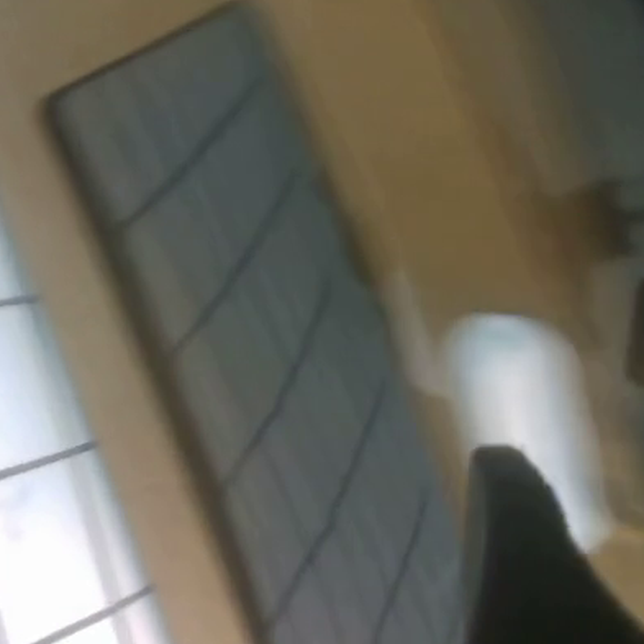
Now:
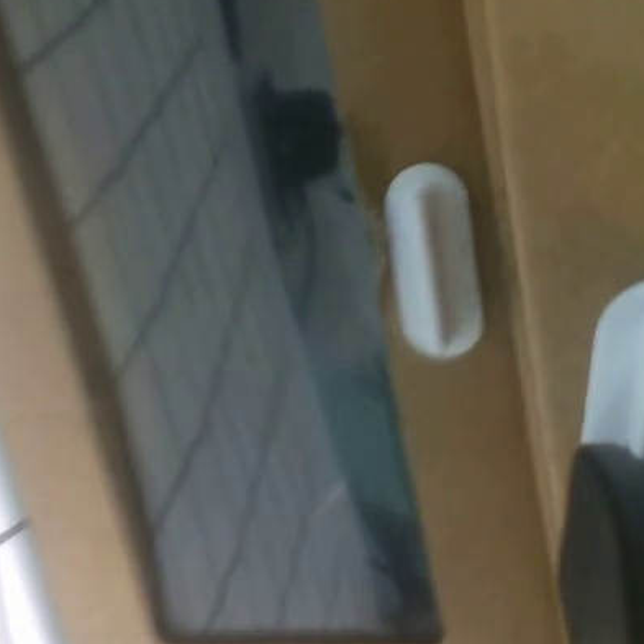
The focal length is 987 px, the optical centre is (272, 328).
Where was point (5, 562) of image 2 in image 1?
[134, 620]
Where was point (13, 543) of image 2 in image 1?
[141, 604]
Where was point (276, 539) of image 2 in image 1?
[350, 581]
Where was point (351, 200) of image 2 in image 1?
[370, 286]
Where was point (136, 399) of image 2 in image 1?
[226, 469]
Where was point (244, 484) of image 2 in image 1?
[319, 534]
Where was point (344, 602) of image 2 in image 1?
[412, 631]
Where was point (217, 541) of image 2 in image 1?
[303, 587]
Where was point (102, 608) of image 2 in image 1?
out of view
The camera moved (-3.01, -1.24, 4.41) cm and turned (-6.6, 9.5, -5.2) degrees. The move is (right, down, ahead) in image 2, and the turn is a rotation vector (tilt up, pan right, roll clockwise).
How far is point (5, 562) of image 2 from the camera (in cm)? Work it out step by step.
Match in image 1: (134, 620)
Lens distortion: small
Without the rotation = (134, 620) rotated by (6.6, -9.5, 5.2) degrees = (-54, 488)
Parallax in y = 488 - 562 = -74 px
Pixels from centre = 488 - 328 = 160 px
Depth = (focal length × move down - pixels from centre × move ahead) / parallax = (987 × (-1.24) - 160 × 4.41) / (-74) = (-1223.88 - 705.6) / (-74) = -1929.48 / (-74) = 26.1 cm
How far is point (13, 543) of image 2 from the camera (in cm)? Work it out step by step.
Match in image 1: (141, 604)
Lens distortion: small
Without the rotation = (141, 604) rotated by (6.6, -9.5, 5.2) degrees = (-45, 472)
Parallax in y = 472 - 543 = -71 px
Pixels from centre = 472 - 328 = 144 px
Depth = (focal length × move down - pixels from centre × move ahead) / parallax = (987 × (-1.24) - 144 × 4.41) / (-71) = (-1223.88 - 635.04) / (-71) = -1858.92 / (-71) = 26.2 cm
